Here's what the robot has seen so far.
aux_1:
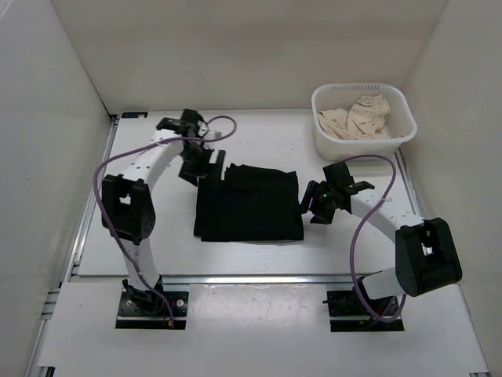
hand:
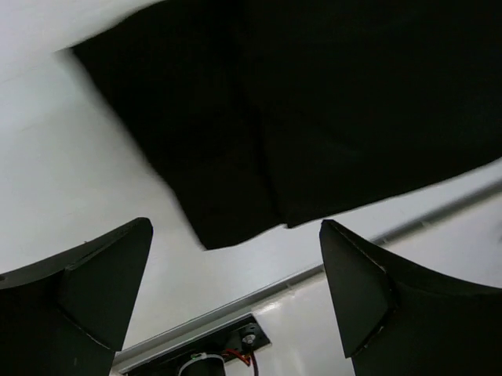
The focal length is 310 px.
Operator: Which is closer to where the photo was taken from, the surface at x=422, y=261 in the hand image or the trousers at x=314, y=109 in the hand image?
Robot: trousers at x=314, y=109 in the hand image
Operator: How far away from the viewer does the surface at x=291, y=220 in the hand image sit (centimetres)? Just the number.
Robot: 30.3
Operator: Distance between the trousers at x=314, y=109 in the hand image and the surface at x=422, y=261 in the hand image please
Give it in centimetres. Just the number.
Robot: 36.1
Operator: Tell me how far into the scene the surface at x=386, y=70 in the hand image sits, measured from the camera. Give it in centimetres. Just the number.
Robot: 23.3
